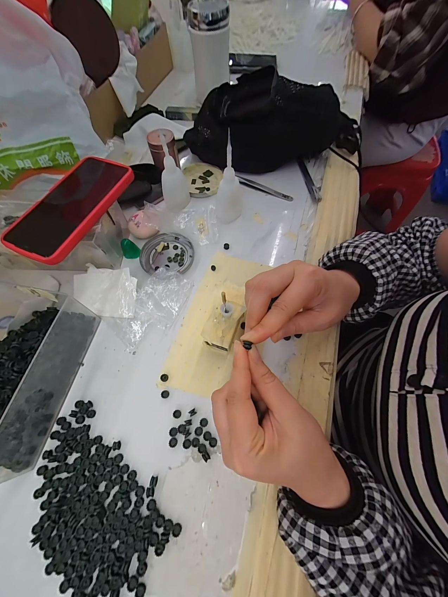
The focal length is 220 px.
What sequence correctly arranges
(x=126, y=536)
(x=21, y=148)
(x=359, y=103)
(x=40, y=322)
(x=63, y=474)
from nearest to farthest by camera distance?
(x=126, y=536)
(x=63, y=474)
(x=40, y=322)
(x=21, y=148)
(x=359, y=103)

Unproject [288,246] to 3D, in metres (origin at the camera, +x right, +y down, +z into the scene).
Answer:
(0.100, -0.080, 0.344)

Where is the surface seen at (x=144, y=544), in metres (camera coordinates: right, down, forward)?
(-0.072, 0.224, 0.203)

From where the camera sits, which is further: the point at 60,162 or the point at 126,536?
the point at 60,162

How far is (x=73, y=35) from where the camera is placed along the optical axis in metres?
0.384

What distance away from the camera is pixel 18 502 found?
0.720 ft

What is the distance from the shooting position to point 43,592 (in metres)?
0.192

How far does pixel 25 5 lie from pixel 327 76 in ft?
2.359

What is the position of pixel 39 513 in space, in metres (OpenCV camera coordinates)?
(-0.178, 0.207, 0.215)

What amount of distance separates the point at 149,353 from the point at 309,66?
82.4cm

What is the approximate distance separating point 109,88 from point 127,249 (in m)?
0.349

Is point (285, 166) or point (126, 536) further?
point (285, 166)

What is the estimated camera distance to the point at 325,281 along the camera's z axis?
0.644ft

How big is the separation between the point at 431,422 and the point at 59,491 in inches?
13.69

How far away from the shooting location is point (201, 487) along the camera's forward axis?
0.224 meters

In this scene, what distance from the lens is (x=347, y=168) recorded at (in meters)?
0.401

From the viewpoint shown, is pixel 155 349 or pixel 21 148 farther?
pixel 21 148

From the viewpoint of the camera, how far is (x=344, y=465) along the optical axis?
0.659 feet

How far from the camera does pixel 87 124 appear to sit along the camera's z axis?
1.195ft

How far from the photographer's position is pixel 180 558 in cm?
20.2

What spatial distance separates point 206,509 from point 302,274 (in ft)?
0.797

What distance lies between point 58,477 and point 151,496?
0.098 meters

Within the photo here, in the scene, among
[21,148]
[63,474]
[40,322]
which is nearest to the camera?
[63,474]
